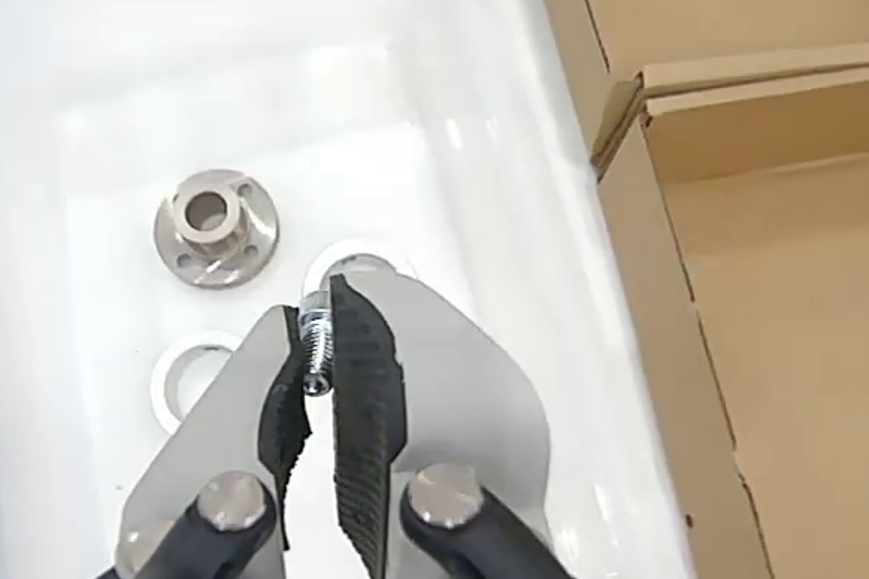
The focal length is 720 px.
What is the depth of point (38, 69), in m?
0.355
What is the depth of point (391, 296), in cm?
11.8
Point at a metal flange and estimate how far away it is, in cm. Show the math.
Position in the image: (217, 230)
Edge pixels: (154, 229), (278, 229)
Span in pixels = 278 - 154 = 124 px
Actual span ≈ 5.4 cm
Depth = focal length · actual span / span in pixels = 720 · 5.4 / 124 = 31.4 cm
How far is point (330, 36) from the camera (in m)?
0.355
